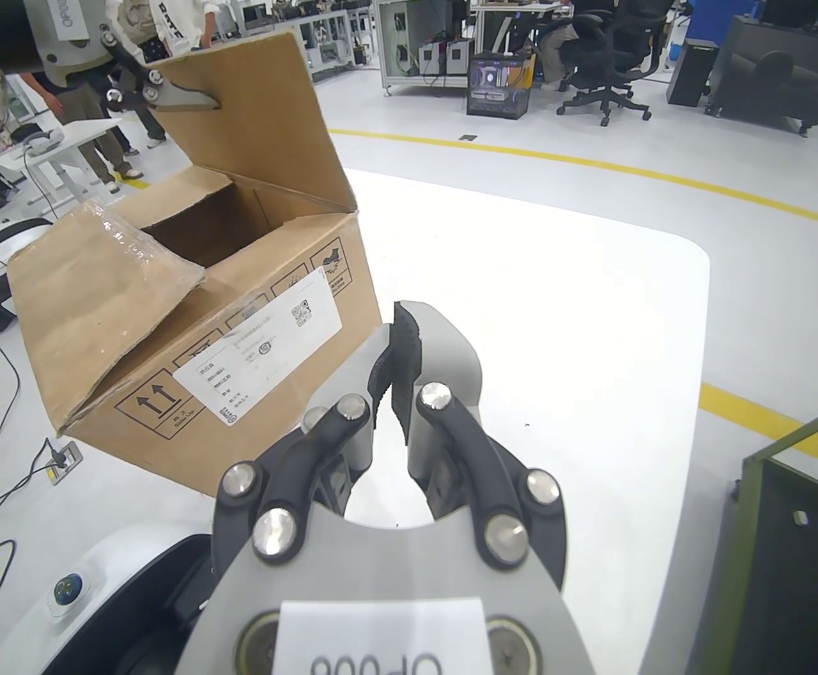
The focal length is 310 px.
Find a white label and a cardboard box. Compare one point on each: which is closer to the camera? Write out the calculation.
White label: at (245, 364), depth: about 23.1 cm
Cardboard box: at (180, 273), depth: about 19.9 cm
Comparison: 19.9 < 23.1
Closer to the camera: cardboard box
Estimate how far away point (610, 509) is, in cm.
23.4
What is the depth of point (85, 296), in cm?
22.3
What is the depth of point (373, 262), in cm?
47.0
